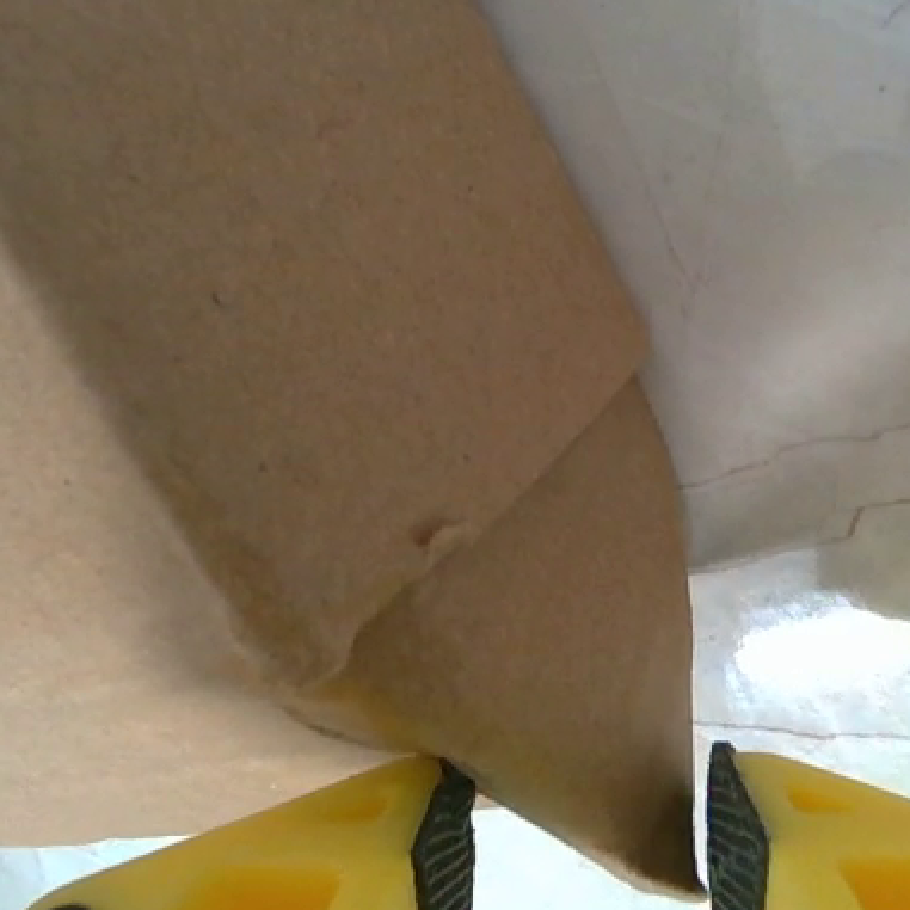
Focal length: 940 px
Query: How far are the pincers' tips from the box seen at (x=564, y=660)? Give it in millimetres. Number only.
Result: 17
